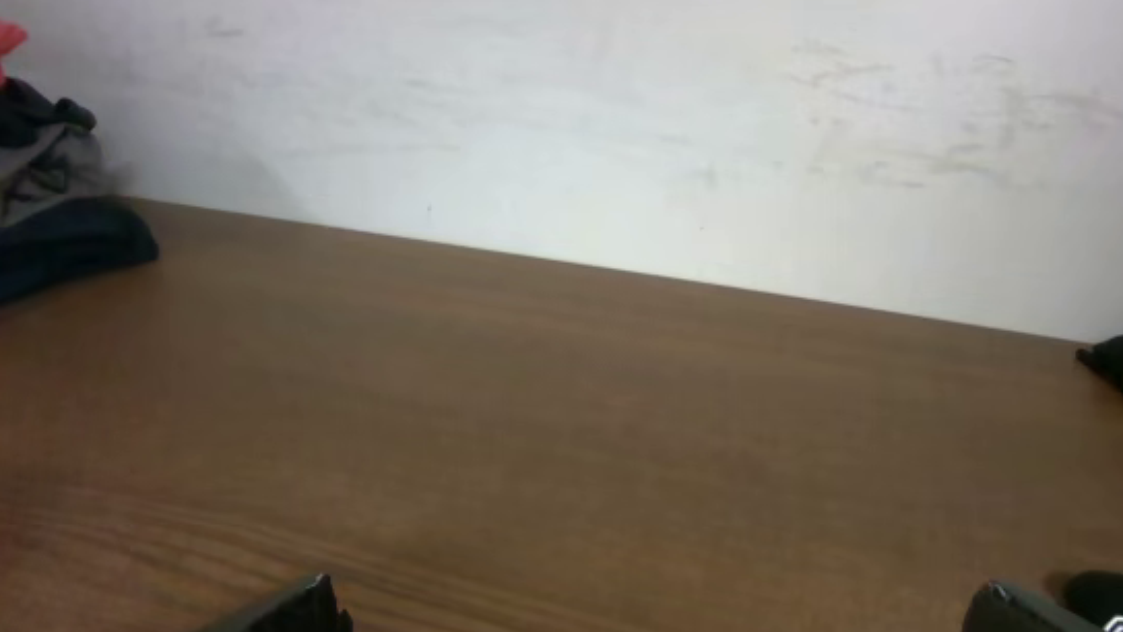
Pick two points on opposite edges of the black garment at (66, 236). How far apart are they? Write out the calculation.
Actual size ≈ 5.6 cm
Edge pixels: (58, 206), (78, 275)
Size in the image = √((78 − 58)² + (275 − 206)²) = 72 px
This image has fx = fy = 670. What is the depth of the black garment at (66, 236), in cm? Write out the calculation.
Depth = focal length × actual size ÷ size in the image = 670 × 5.6 ÷ 72 = 52.1 cm
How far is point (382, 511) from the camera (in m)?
0.339
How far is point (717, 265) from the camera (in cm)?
61.8
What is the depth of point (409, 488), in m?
0.356
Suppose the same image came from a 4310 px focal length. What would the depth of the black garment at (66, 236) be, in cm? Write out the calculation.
Depth = focal length × actual size ÷ size in the image = 4310 × 5.6 ÷ 72 = 335.2 cm
